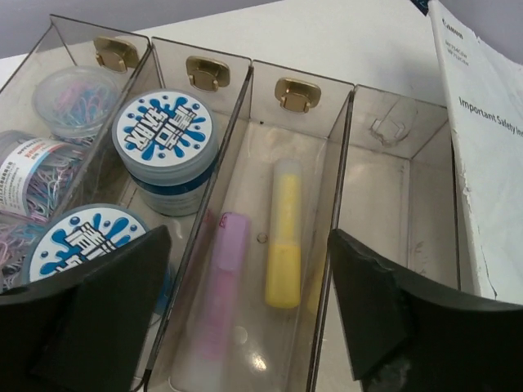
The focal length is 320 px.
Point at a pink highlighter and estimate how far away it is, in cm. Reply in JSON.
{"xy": [219, 285], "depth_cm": 22.8}
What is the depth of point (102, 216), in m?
0.171
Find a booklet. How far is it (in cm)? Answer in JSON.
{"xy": [486, 146], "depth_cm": 23.5}
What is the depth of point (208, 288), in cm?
22.7
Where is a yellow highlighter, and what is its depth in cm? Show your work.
Position in the image: (283, 238)
Edges: (269, 234), (300, 234)
Size in the image = 300 − 269 = 31 px
Physical size ≈ 2.2 cm
Depth = focal length × physical size / size in the image = 320 × 2.2 / 31 = 22.7 cm
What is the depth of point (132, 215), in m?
0.173
